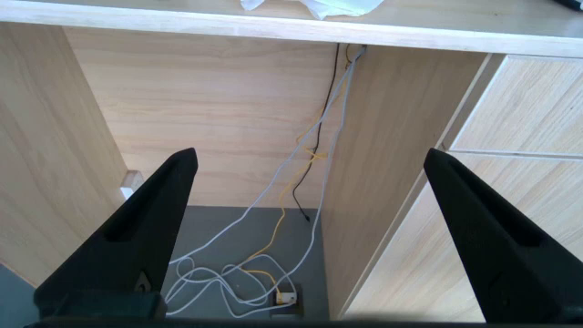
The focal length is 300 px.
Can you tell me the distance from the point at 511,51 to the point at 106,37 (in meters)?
0.906

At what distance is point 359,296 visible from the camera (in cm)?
77.8

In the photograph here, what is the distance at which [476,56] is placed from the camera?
1.078 ft

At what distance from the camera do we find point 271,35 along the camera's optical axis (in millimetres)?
258

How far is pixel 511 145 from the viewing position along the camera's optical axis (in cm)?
37.2

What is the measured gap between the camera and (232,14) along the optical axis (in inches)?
9.67

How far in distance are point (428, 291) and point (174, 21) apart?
76.4 centimetres

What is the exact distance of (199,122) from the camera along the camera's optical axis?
1.005 m

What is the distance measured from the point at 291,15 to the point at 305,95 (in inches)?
27.11

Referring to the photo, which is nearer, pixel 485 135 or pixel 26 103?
pixel 485 135

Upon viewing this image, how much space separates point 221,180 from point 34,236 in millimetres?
596

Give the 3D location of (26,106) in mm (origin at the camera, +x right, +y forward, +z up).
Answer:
(-607, 691, 144)

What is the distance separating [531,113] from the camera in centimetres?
33.7

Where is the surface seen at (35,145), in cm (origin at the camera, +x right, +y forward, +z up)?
(-61.2, 72.1, 5.7)

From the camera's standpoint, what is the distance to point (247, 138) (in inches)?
41.49

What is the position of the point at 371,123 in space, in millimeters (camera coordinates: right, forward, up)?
(175, 695, 104)

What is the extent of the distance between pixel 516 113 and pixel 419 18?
0.517ft

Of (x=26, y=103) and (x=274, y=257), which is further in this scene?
(x=274, y=257)

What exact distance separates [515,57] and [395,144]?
0.271 m

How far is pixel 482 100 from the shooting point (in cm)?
32.4

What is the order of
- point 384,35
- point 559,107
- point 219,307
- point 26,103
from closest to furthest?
point 384,35 < point 559,107 < point 26,103 < point 219,307

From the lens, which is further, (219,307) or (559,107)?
(219,307)

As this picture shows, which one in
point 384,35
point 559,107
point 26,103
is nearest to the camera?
point 384,35
